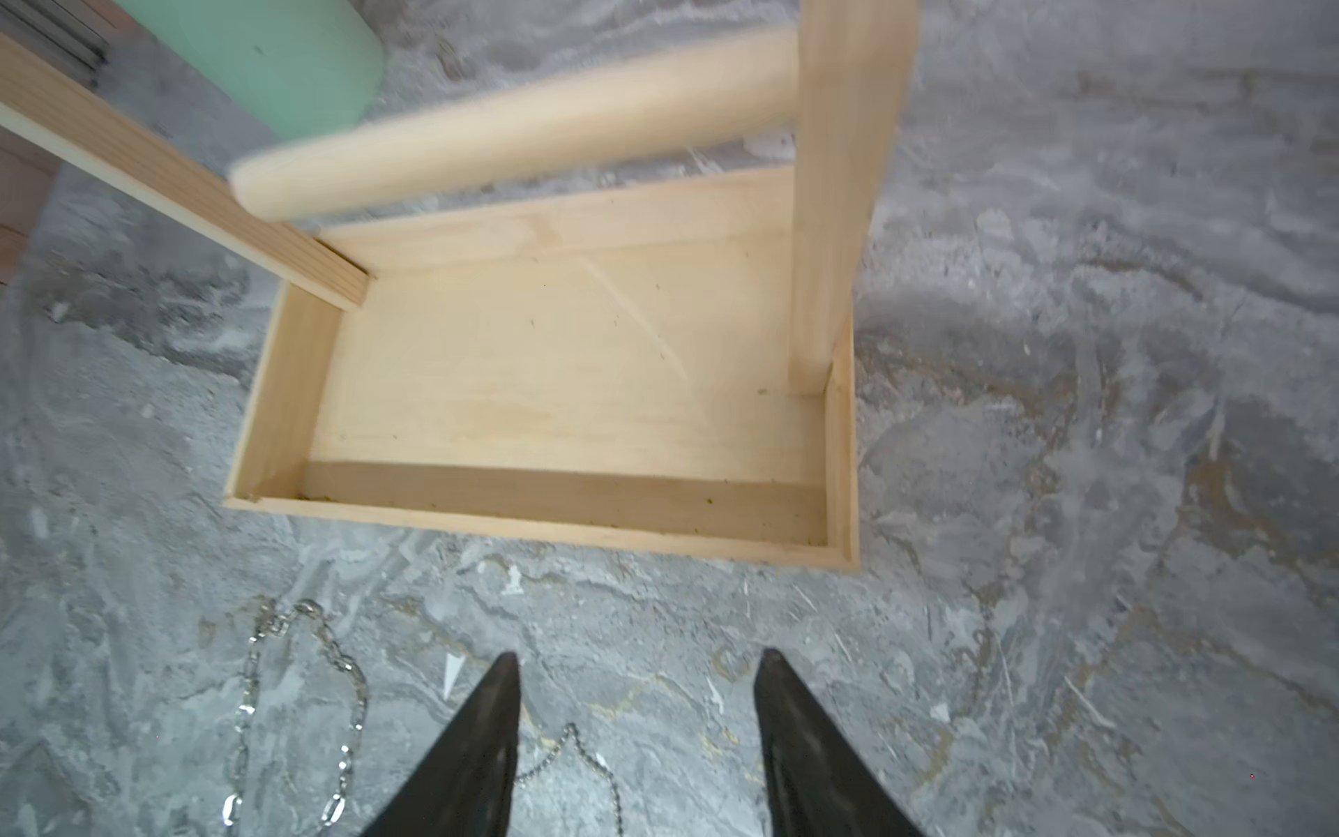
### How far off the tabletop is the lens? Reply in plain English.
It's 0.217 m up.

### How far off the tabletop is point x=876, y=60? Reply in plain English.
Its height is 0.152 m.

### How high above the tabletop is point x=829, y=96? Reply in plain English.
It's 0.148 m up.

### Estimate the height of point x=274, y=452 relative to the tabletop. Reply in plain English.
Its height is 0.025 m.

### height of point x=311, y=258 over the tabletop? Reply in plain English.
Its height is 0.044 m.

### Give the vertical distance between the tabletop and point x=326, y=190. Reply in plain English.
Its height is 0.145 m.

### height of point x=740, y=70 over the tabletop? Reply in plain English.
It's 0.148 m up.

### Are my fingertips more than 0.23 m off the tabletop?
Nope.

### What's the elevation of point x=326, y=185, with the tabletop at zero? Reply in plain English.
It's 0.146 m up.

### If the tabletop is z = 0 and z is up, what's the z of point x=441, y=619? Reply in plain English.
It's 0.000 m up.

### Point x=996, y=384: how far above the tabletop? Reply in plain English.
Its height is 0.000 m.

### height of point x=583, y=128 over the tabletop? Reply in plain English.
It's 0.145 m up.

